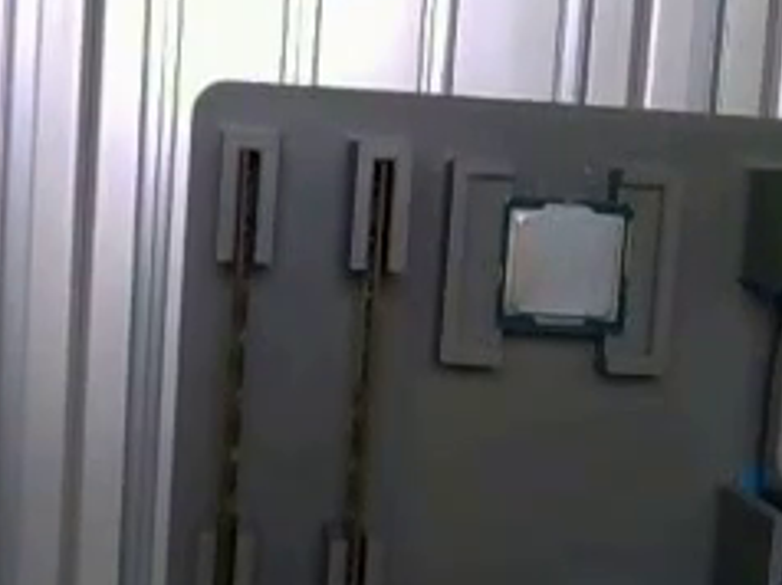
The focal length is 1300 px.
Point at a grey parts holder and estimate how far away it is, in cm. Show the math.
Pixel: (527, 465)
Opposite edges: (176, 410), (756, 450)
Apparent span = sqrt((756 - 176)^2 + (450 - 410)^2) = 581 px
Real span: about 16.8 cm
Distance from the camera = focal length * real span / apparent span = 1300 * 16.8 / 581 = 37.6 cm
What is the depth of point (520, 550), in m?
0.375
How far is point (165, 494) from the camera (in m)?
0.379
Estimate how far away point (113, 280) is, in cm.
37.2
